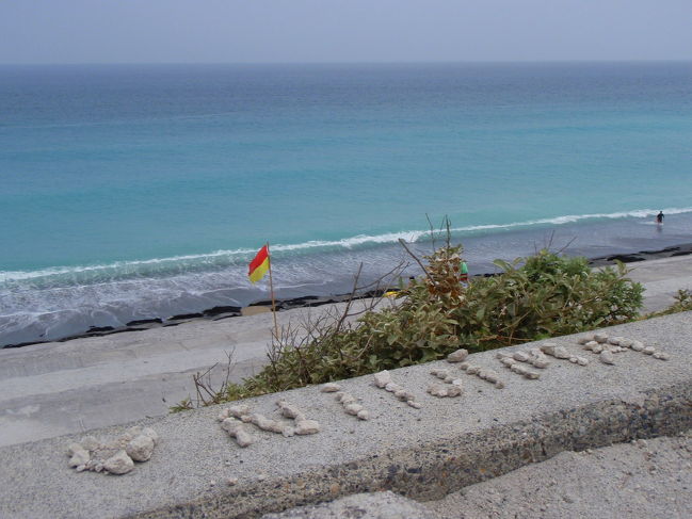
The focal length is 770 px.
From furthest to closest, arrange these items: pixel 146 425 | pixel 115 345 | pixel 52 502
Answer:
pixel 115 345 > pixel 146 425 > pixel 52 502

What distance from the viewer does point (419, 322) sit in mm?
4938

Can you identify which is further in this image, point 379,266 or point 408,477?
point 379,266

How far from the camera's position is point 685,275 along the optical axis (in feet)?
59.2

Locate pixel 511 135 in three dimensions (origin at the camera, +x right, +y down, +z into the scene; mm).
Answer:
(12231, -9152, 57134)

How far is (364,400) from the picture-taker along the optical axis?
400 cm

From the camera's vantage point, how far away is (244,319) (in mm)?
16311

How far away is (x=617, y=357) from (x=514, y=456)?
3.80 feet

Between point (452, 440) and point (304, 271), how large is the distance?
1907 centimetres

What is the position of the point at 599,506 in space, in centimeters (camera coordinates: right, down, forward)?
(116, 113, 354)

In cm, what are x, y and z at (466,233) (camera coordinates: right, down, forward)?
(432, -92, 2767)

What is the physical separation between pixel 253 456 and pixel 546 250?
3124mm

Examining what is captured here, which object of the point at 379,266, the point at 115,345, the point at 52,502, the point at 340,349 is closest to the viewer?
the point at 52,502

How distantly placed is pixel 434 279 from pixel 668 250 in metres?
20.3

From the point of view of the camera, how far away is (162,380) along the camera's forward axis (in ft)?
39.3

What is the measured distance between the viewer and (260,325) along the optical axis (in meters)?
15.6

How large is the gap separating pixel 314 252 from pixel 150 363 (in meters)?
12.4

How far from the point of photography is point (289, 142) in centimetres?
5322

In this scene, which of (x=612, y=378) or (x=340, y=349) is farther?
(x=340, y=349)

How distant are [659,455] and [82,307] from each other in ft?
57.0

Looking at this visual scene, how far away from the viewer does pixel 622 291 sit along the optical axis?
5677 mm

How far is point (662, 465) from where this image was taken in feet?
12.7
